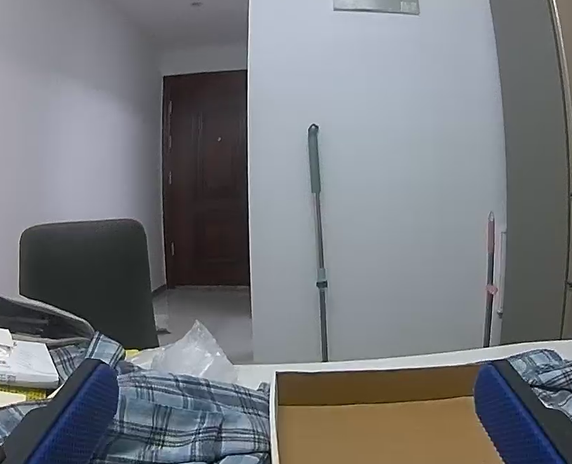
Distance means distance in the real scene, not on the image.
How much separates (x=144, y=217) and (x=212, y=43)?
1.897 m

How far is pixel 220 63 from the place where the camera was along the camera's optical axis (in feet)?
13.465

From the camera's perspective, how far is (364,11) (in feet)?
4.748

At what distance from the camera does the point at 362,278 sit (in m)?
1.521

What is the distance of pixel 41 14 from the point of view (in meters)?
1.951

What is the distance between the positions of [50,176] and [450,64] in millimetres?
2175

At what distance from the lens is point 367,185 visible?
1.500m

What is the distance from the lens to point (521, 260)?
1337 mm

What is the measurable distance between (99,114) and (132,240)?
7.242 feet

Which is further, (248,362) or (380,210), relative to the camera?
(248,362)

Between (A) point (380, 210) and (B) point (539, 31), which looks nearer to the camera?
(B) point (539, 31)

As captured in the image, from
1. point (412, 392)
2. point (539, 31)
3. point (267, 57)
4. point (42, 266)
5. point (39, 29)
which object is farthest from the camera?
point (39, 29)

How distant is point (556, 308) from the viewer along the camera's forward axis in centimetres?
107.6

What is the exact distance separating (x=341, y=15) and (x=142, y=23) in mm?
2631

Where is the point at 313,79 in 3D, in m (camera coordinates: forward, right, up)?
(1.483, 0.096, 0.549)

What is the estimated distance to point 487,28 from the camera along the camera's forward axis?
1416 millimetres

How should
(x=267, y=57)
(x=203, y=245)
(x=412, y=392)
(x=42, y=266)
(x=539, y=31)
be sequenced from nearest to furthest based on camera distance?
(x=412, y=392) < (x=42, y=266) < (x=539, y=31) < (x=267, y=57) < (x=203, y=245)

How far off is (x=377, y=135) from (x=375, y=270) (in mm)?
481

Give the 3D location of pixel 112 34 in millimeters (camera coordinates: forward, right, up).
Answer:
(2942, -1367, 1551)

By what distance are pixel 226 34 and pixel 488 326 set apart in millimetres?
3644

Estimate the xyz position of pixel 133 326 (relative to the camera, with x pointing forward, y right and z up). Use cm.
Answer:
(109.6, -41.2, -25.5)

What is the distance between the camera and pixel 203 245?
426.9 centimetres

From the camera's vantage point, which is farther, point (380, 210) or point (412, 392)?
point (380, 210)
